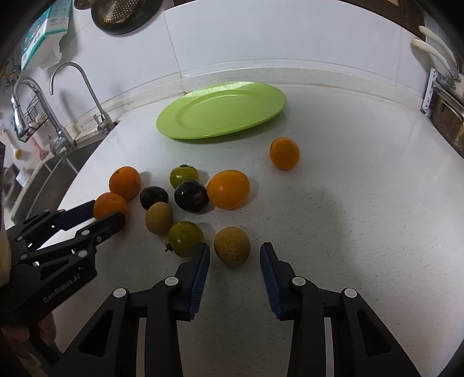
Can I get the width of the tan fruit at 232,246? 0.025m
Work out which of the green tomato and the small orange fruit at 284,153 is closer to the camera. The green tomato
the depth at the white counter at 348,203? 0.144m
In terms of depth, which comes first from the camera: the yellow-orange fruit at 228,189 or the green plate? The yellow-orange fruit
